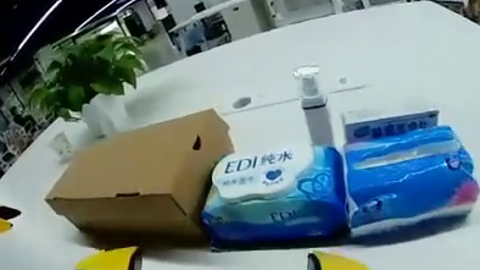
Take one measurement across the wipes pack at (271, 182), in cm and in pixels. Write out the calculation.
Real size ~ 9.3 cm
Edge pixels: (268, 150), (277, 241)
Size in pixels = sqrt((277 - 268)**2 + (241 - 150)**2) = 91 px
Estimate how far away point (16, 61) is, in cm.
448.6
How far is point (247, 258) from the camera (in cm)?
24.4
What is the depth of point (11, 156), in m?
3.778
